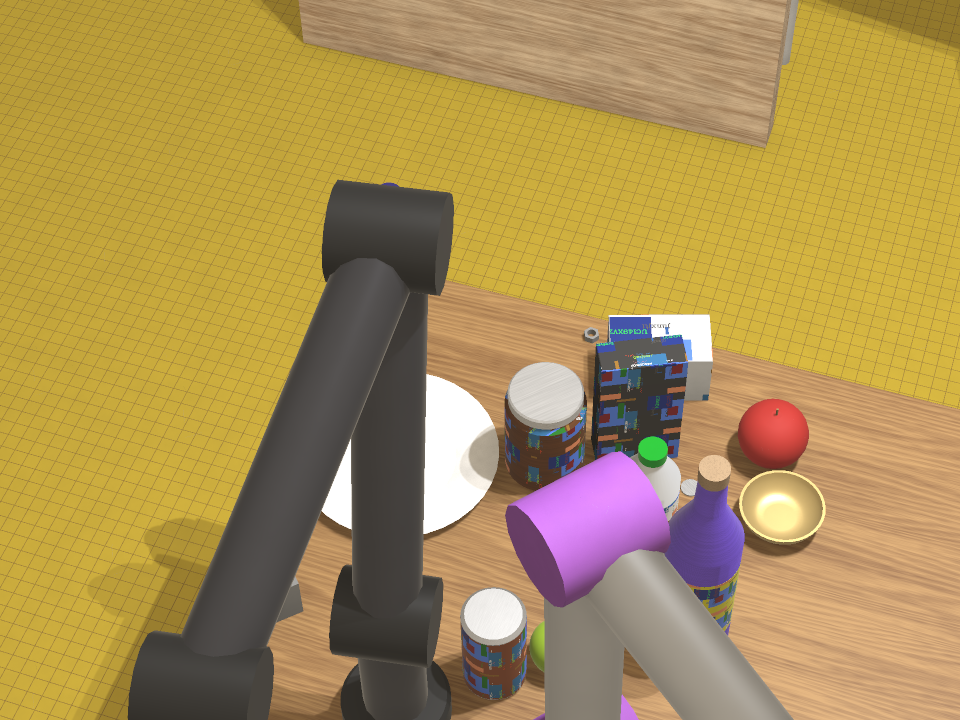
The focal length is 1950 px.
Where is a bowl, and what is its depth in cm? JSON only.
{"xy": [782, 507], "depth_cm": 214.4}
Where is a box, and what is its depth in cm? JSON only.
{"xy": [638, 394], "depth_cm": 208.6}
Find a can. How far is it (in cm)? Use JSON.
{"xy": [494, 643], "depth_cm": 191.6}
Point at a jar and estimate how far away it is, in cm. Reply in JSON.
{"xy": [544, 424], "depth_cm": 206.4}
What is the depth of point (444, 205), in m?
1.56
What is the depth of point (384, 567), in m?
1.77
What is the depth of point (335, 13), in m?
3.61
